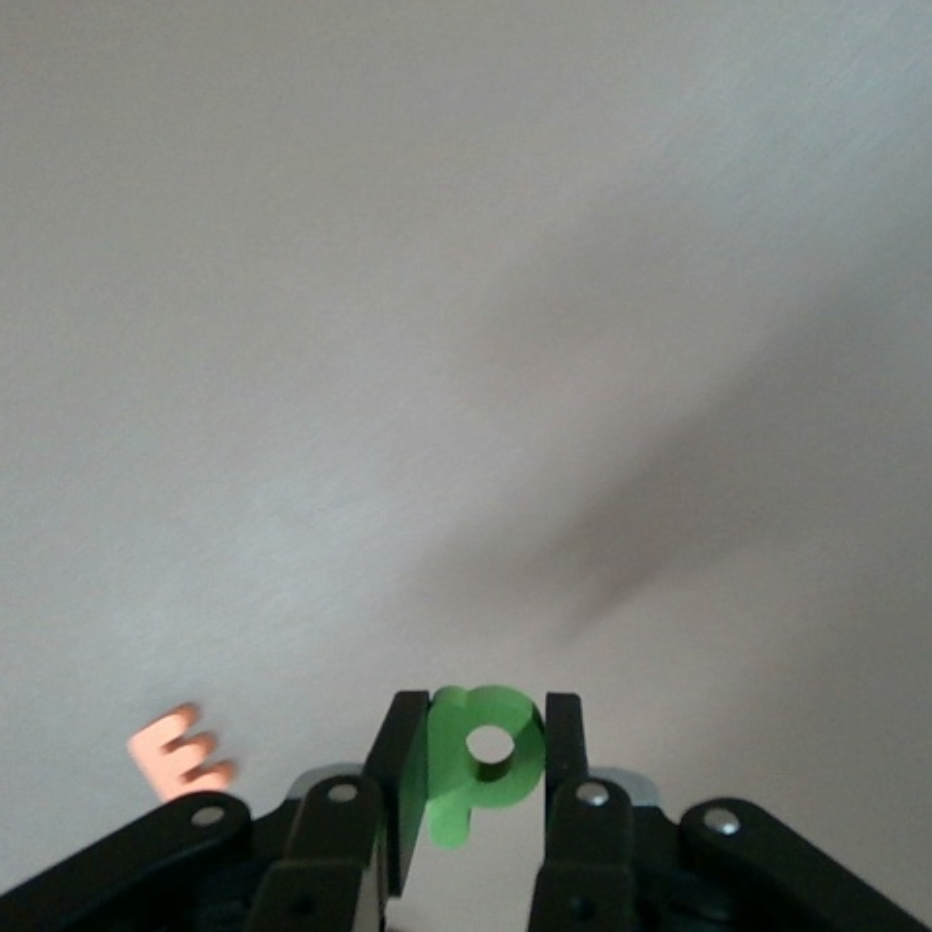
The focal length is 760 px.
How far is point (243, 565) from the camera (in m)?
0.243
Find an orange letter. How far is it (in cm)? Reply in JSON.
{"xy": [177, 756], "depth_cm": 24.1}
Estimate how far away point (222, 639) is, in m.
0.245
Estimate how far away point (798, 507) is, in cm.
24.1
